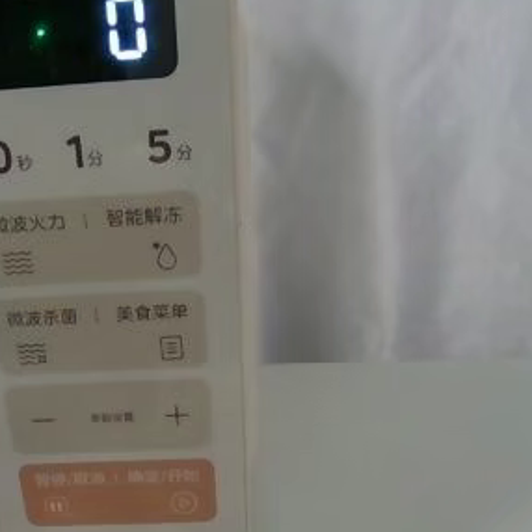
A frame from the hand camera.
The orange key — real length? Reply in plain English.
Around 5.8 centimetres, longest side.

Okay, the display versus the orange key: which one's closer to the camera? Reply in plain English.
the display

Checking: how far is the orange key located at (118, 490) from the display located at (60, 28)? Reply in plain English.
They're about 12.9 centimetres apart.

